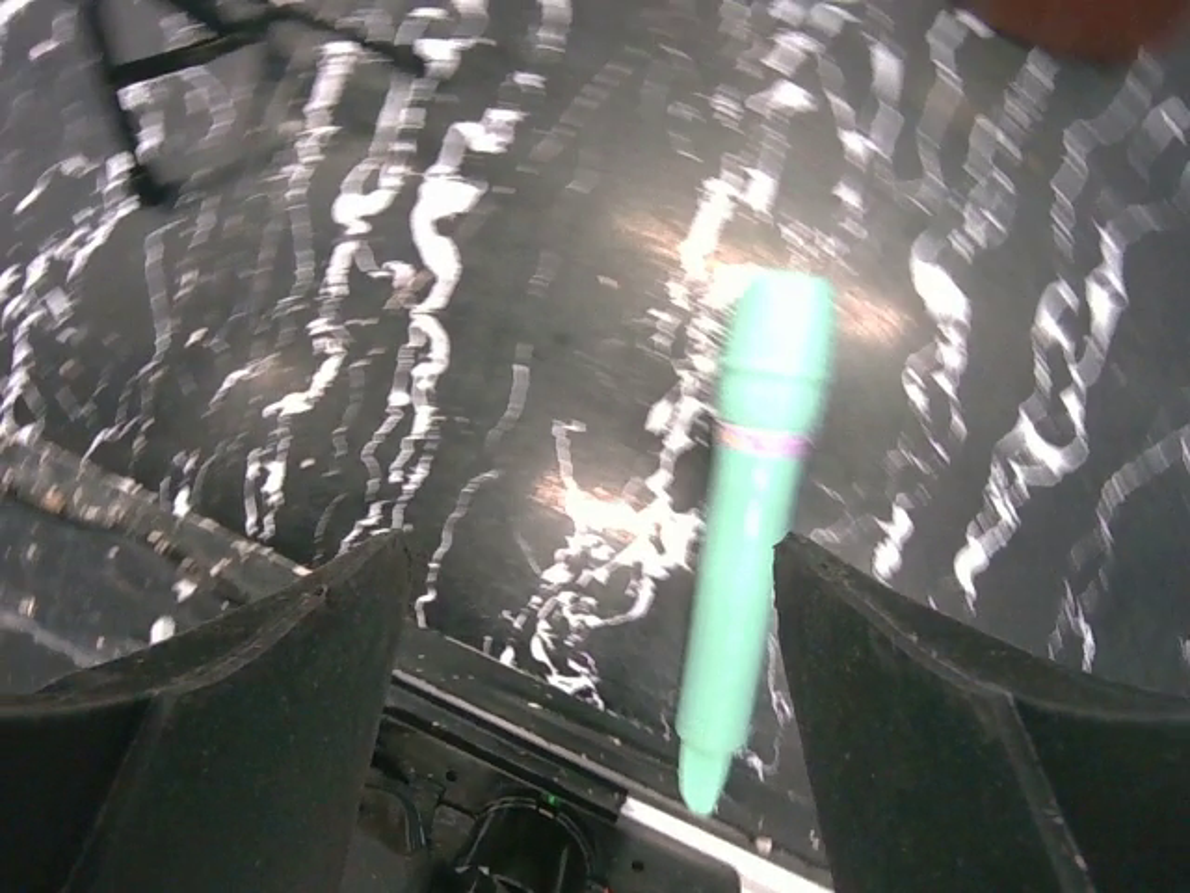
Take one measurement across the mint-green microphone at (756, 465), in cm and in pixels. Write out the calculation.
Physical span ≈ 25.0 cm
Edges: (693, 814), (792, 272)
Apparent span = √((792 - 693)² + (814 - 272)²) = 551 px
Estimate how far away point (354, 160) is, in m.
0.34
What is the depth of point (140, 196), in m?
0.36
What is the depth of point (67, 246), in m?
0.38
